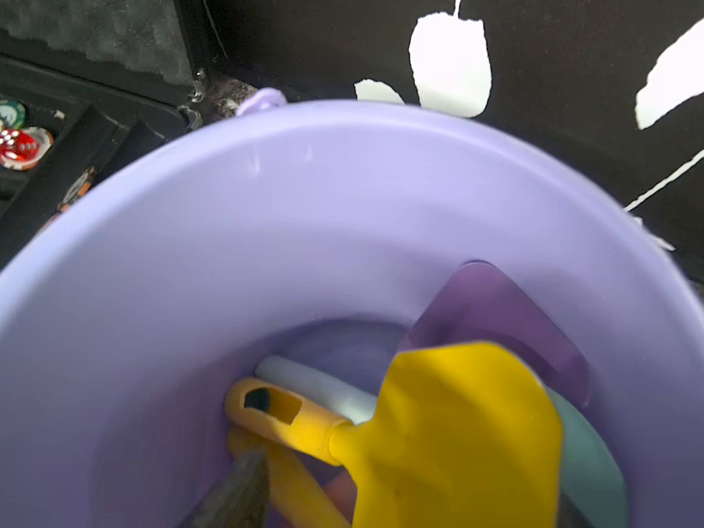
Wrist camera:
If the camera had to face the purple scoop near (501,315) squarely, which way would it rotate, left or right?
A) left
B) right
B
Would rotating the camera to the left push the purple scoop near (501,315) further from the centre of view?
A) no
B) yes
B
If the light-blue scoop near (592,462) is the target, which direction of camera turn would worsen the aim, left or right?
A) right
B) left
B
